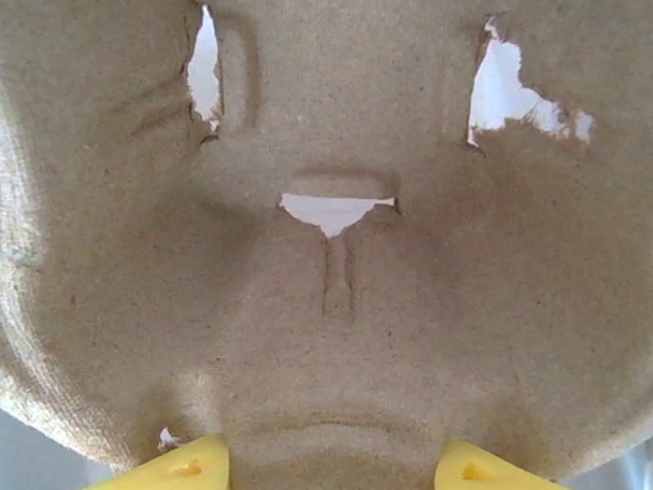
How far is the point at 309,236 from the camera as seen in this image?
0.379 ft

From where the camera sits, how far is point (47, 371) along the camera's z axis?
0.077m

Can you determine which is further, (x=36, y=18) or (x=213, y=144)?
(x=213, y=144)

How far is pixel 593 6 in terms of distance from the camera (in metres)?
0.079

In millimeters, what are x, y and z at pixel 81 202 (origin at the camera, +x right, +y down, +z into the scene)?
(-33, -6, 79)

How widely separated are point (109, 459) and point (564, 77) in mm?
89

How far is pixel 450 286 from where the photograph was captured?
4.23 inches

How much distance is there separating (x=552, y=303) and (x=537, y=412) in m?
0.017

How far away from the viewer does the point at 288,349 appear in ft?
0.303

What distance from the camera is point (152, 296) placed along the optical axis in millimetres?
92

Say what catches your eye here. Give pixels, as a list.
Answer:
- brown pulp tray [328,112]

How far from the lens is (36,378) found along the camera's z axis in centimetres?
7.8

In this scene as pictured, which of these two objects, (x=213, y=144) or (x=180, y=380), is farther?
(x=213, y=144)

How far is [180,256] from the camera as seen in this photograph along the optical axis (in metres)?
0.099

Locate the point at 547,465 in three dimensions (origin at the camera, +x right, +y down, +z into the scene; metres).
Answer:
(0.033, 0.033, 0.086)

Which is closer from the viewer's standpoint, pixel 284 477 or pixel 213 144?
pixel 284 477

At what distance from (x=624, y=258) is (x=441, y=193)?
4.5 centimetres
